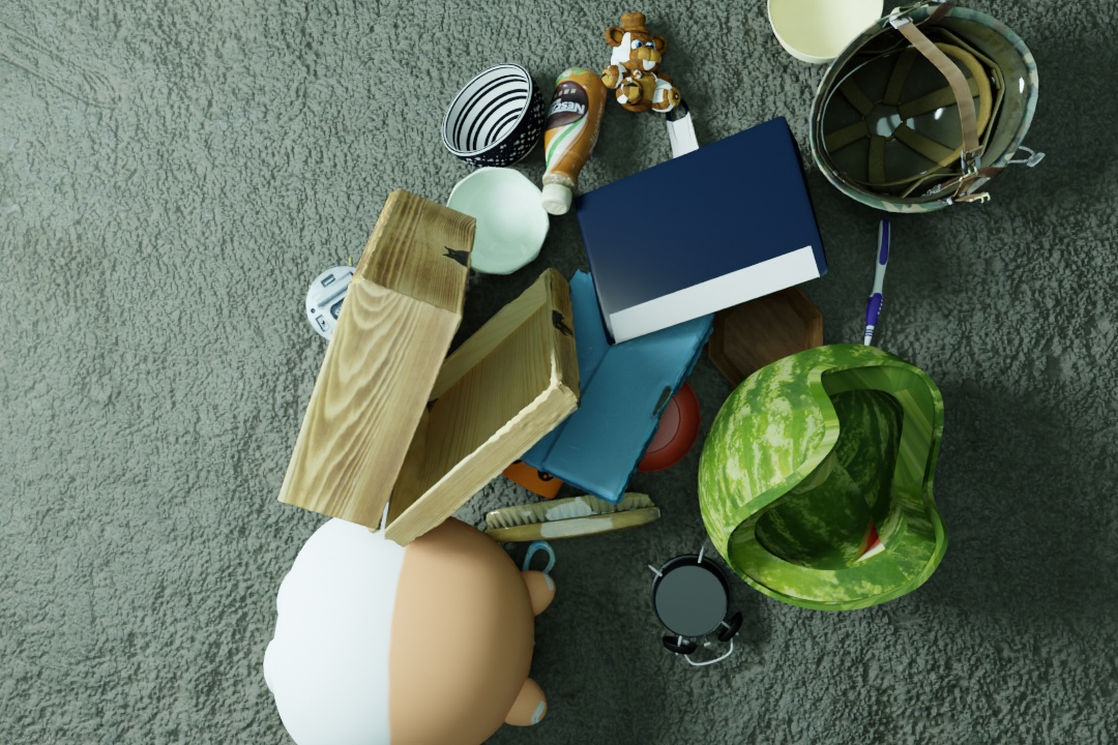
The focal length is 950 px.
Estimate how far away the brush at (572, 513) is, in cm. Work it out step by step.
Opposite edges: (484, 529), (656, 506)
True span across the view ~ 19.1 cm
Span in the image = sqrt((656 - 484)**2 + (529 - 506)**2) = 174 px
Distance from the camera = focal length * true span / span in the image = 950 * 19.1 / 174 = 104.3 cm
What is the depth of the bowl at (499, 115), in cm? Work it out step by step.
Opposite edges: (444, 116), (545, 116)
True span across the view ~ 11.3 cm
Span in the image = 545 - 444 = 101 px
Distance from the camera = focal length * true span / span in the image = 950 * 11.3 / 101 = 106.3 cm
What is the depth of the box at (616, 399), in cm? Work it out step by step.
Opposite edges: (590, 273), (525, 463)
True span across the view ~ 21.0 cm
Span in the image = sqrt((590 - 525)**2 + (463 - 273)**2) = 201 px
Distance from the camera = focal length * true span / span in the image = 950 * 21.0 / 201 = 99.3 cm
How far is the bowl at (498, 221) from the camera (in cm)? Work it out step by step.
Opposite edges: (480, 168), (521, 268)
True span across the view ~ 12.1 cm
Span in the image = sqrt((521 - 480)**2 + (268 - 168)**2) = 108 px
Distance from the camera = focal length * true span / span in the image = 950 * 12.1 / 108 = 106.4 cm
